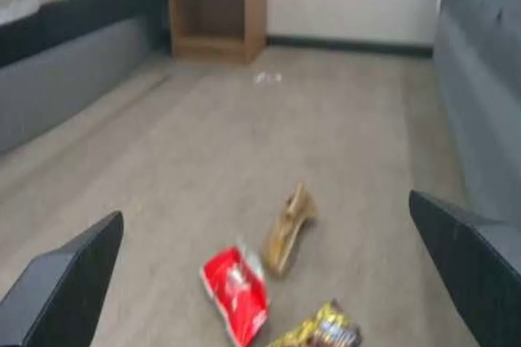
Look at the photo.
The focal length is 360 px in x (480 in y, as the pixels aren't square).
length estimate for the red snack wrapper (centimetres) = 14.9
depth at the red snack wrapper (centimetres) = 59.7
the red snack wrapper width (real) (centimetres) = 8.4
